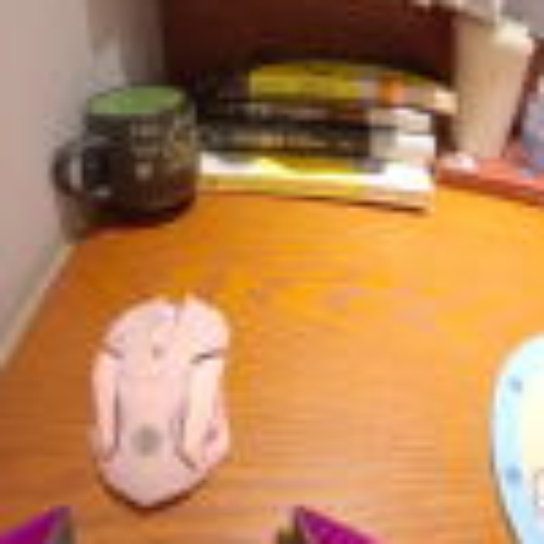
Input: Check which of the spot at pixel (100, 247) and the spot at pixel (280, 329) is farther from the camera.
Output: From the camera's viewpoint, the farther of the spot at pixel (100, 247) and the spot at pixel (280, 329) is the spot at pixel (100, 247).
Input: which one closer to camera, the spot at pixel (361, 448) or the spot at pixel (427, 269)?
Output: Depth-wise, of the spot at pixel (361, 448) and the spot at pixel (427, 269), the nearer is the spot at pixel (361, 448).
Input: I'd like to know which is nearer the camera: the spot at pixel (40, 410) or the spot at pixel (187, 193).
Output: The nearer to the camera, of the spot at pixel (40, 410) and the spot at pixel (187, 193), is the spot at pixel (40, 410).
